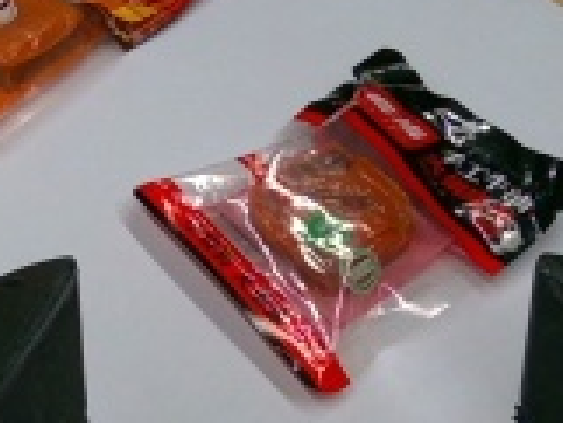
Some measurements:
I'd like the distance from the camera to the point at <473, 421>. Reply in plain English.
25.3 cm or so.
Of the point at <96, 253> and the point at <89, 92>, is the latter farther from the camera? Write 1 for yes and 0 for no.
1
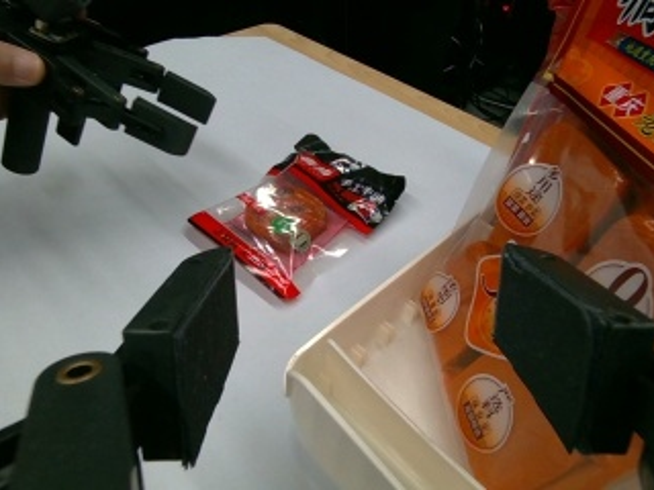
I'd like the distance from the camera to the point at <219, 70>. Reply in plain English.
55.0 cm or so.
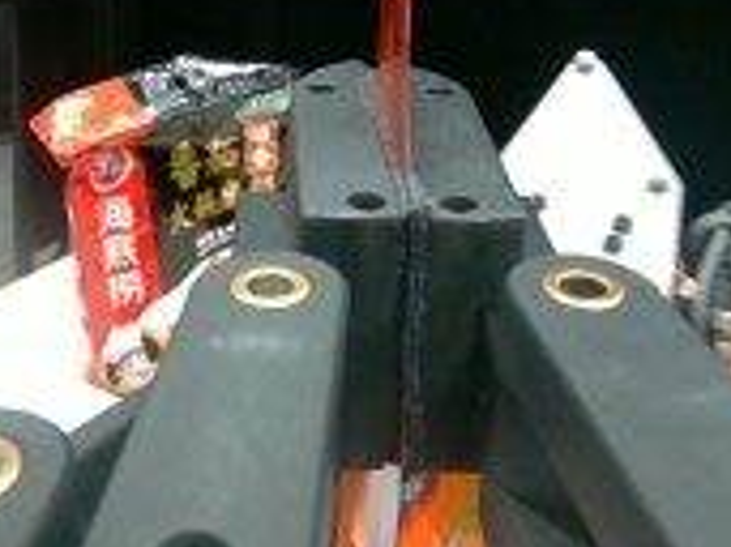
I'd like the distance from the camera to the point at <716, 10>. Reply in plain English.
106.3 cm or so.
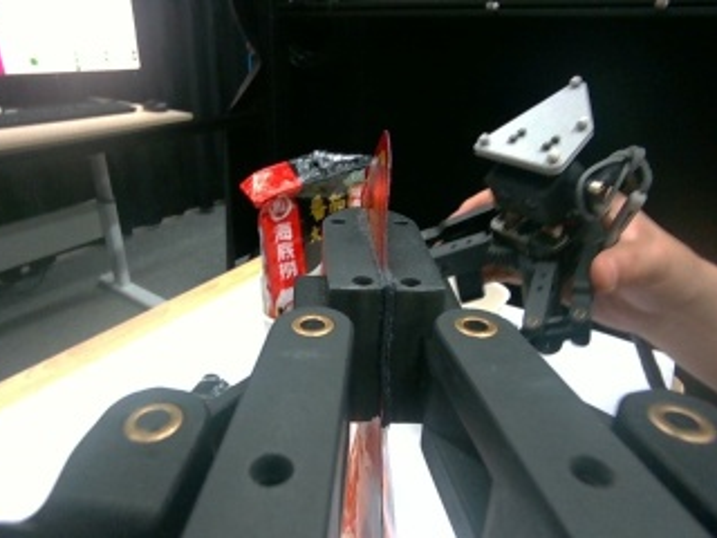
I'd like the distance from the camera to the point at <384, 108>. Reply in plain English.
133.5 cm or so.
